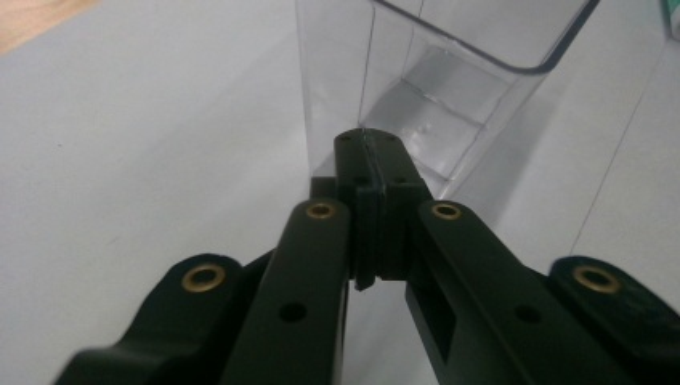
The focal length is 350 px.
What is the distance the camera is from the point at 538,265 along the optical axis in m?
0.149

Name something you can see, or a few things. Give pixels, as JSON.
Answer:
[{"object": "clear wall", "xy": [449, 103]}]

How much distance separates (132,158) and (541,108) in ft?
0.701

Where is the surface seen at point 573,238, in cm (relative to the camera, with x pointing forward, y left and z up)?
(15.5, -10.5, -2.0)

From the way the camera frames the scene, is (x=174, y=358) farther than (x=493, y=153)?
No

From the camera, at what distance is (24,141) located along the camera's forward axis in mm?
169

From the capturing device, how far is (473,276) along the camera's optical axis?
0.062 metres

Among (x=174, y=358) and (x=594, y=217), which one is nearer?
(x=174, y=358)

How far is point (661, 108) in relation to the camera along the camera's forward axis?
19.4 cm

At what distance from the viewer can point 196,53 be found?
0.202 m

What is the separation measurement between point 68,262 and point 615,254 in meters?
0.233

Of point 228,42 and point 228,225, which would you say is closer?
point 228,225

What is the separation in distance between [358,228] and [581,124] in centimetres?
16.5

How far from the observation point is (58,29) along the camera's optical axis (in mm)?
208

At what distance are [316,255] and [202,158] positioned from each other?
0.399 feet

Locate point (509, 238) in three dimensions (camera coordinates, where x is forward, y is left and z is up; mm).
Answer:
(154, -75, -20)

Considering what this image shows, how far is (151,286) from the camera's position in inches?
5.48

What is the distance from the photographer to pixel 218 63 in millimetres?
199
